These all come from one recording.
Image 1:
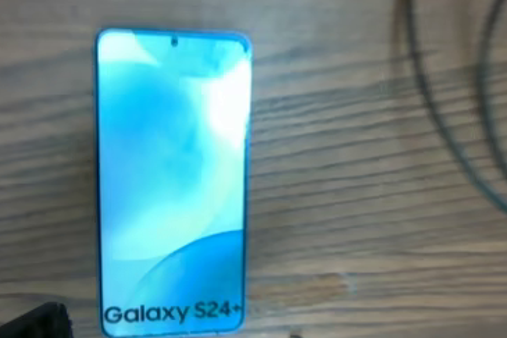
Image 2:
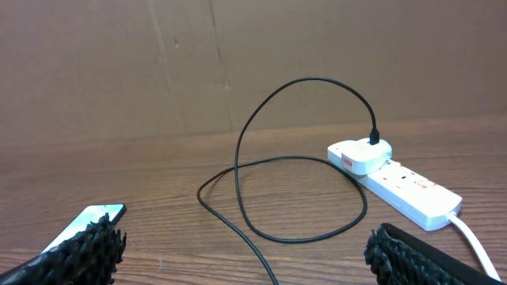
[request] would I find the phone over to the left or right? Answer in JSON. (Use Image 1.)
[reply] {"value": "left"}
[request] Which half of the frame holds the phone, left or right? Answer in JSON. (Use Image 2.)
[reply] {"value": "left"}
